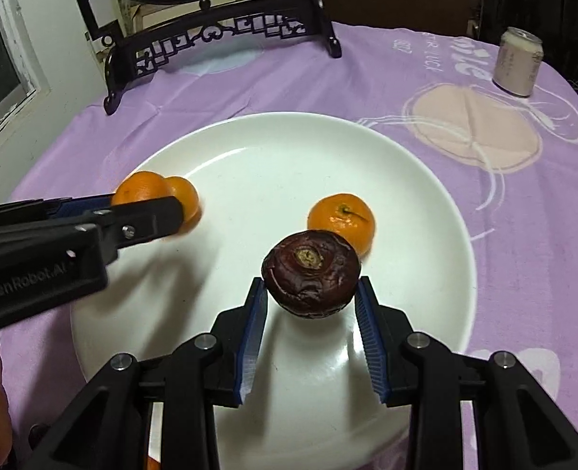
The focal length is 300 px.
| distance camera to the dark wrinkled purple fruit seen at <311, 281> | 11.3 cm |
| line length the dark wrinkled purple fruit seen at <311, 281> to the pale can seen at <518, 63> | 39.7 cm |
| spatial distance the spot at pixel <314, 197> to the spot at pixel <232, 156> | 8.2 cm |
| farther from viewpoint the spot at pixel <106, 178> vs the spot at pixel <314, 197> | the spot at pixel <106, 178> |
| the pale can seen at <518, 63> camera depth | 24.7 cm |
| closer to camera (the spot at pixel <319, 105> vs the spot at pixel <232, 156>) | the spot at pixel <232, 156> |
